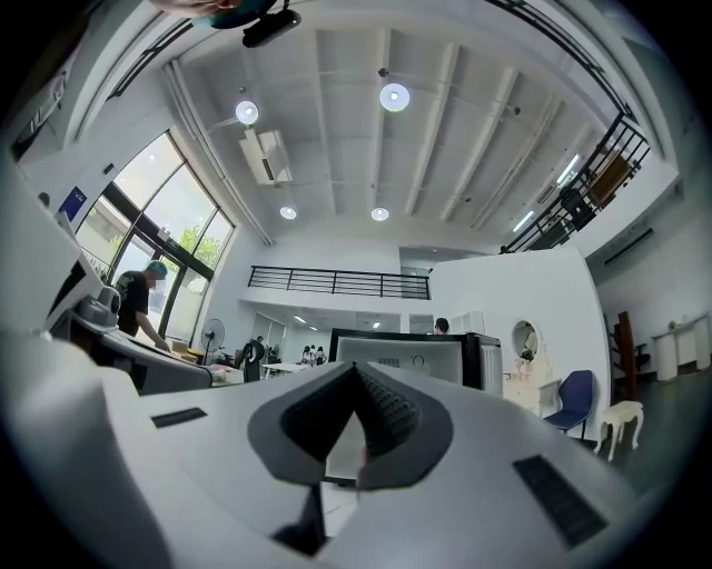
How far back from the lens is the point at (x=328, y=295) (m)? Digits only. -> 4.67
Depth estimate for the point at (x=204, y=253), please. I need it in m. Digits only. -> 3.46
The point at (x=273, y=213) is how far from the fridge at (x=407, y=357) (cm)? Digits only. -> 632
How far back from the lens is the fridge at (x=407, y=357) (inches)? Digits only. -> 24
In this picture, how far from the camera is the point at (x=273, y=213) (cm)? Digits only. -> 538
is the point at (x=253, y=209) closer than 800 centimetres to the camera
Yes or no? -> Yes
